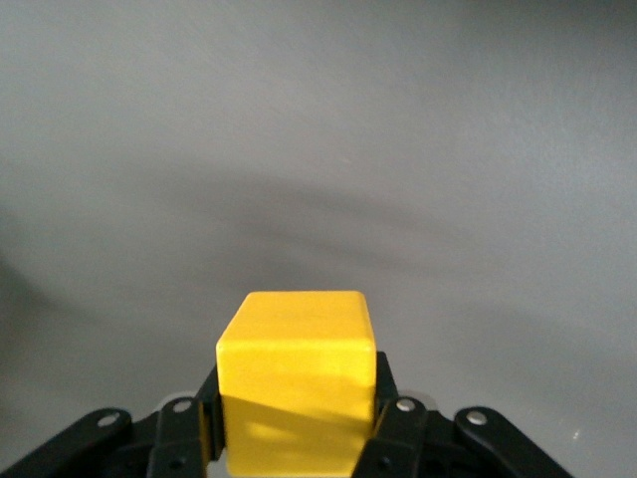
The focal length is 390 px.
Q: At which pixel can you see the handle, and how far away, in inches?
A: not in view
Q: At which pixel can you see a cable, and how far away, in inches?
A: not in frame
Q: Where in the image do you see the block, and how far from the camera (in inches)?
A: 297,383, 4.7 inches
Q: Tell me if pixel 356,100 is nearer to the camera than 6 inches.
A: nope
